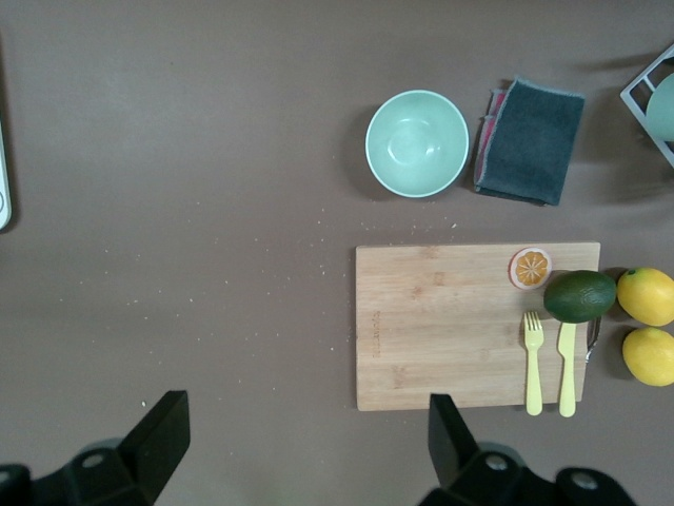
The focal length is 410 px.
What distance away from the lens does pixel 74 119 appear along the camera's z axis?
0.50 meters

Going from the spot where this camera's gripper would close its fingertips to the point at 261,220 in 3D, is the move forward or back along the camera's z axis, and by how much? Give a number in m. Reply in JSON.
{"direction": "forward", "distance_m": 0.368}

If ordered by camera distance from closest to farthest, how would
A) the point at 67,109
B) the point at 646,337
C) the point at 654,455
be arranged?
the point at 67,109
the point at 646,337
the point at 654,455

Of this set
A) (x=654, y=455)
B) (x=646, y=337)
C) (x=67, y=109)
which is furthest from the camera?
(x=654, y=455)

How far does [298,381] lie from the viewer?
0.58 meters

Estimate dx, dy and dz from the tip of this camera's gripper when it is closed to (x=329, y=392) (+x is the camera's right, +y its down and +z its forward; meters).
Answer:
(-0.004, 0.139, 0.422)

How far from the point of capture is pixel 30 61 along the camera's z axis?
48.2 cm

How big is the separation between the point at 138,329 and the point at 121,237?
5.04 inches

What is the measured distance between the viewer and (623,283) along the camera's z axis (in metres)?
0.54

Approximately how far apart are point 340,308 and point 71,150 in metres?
0.40

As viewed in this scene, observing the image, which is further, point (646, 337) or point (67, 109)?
point (646, 337)

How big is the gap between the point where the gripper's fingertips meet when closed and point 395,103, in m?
0.39

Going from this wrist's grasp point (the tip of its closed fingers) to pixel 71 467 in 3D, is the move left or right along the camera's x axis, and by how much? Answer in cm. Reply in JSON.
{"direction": "left", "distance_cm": 5.7}

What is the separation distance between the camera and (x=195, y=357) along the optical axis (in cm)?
56.8

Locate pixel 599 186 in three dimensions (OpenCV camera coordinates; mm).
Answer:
(346, -91, 537)

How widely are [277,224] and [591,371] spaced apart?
0.50 metres

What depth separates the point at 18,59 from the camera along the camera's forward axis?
18.95 inches

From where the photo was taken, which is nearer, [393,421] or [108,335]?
[108,335]

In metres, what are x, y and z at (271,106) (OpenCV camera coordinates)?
(-0.085, -0.182, 0.503)

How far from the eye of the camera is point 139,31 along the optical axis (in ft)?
1.57

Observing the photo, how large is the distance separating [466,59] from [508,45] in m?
0.05

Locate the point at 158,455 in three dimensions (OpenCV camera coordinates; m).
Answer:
(-0.056, 0.062, 0.124)

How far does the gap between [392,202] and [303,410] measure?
0.32m

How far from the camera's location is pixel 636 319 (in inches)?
21.71

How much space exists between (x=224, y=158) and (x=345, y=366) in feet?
1.07

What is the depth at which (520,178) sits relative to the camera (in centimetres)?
50.9

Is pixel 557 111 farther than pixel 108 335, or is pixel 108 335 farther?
pixel 108 335
